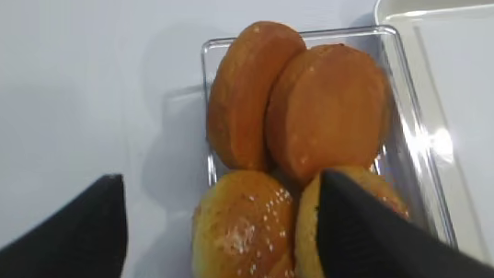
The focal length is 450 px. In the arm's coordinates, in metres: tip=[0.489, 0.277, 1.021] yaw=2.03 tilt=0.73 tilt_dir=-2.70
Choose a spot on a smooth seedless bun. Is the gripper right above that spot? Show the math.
Smooth seedless bun: pixel (309, 269)
Spot straight below the gripper: (214, 251)
Gap right in the image ≈ 0.049 m
Gap up in the image ≈ -0.009 m
Image right, in the arm's axes = (cos(yaw), sin(yaw)) = (cos(2.03), sin(2.03)) = (-0.443, 0.896)
Image up, in the arm's axes = (-sin(yaw), cos(yaw)) = (-0.896, -0.443)
Move = gap right × image right + gap up × image up = 0.049 × (-0.443, 0.896) + (-0.009) × (-0.896, -0.443) = (-0.014, 0.048) m
New position = tip + move = (0.489, 0.277) + (-0.014, 0.048) = (0.475, 0.325) m
Length of the move = √((-0.014)² + 0.048²) = 0.050 m
Lined up (within 0.02 m)? 0.050 ≥ 0.02, so no
